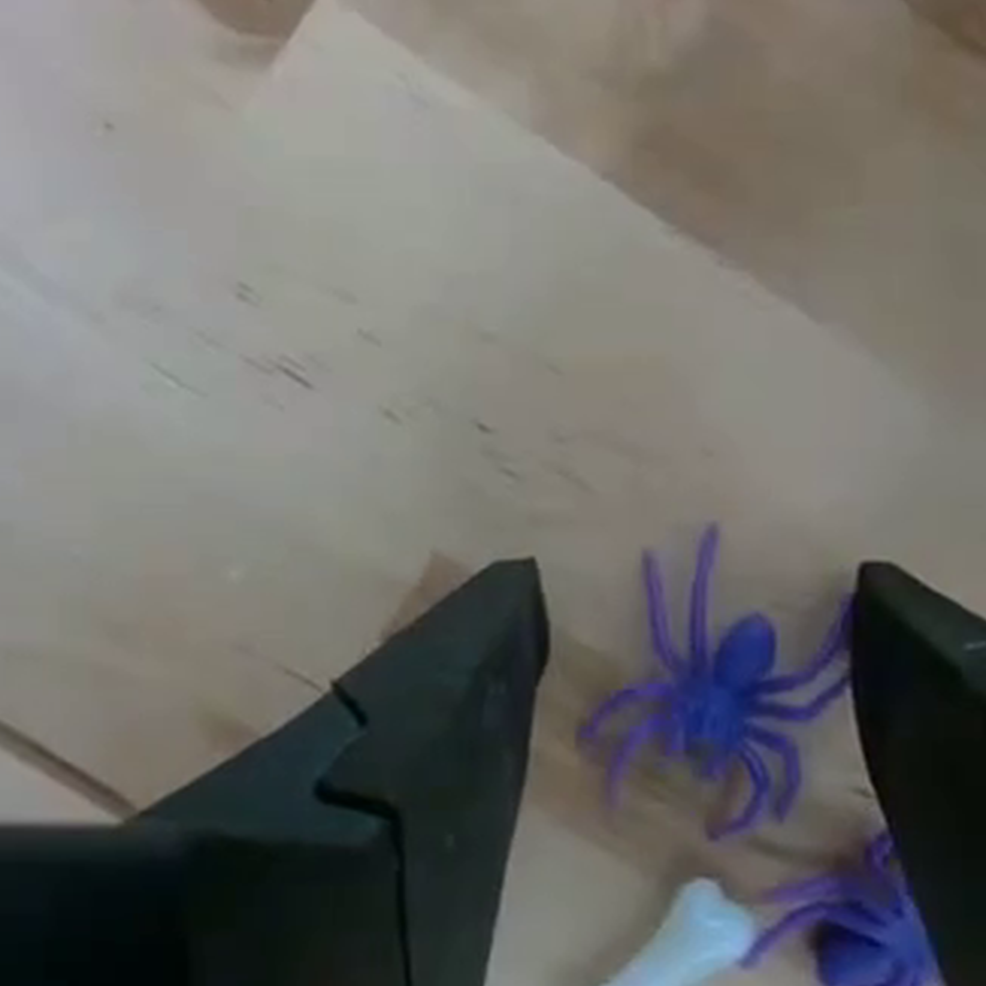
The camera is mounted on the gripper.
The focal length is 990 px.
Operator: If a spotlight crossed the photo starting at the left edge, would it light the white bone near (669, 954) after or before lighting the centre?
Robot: after
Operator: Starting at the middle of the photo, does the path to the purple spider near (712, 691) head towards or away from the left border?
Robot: away from
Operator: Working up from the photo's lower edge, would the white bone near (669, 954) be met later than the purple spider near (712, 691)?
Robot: no
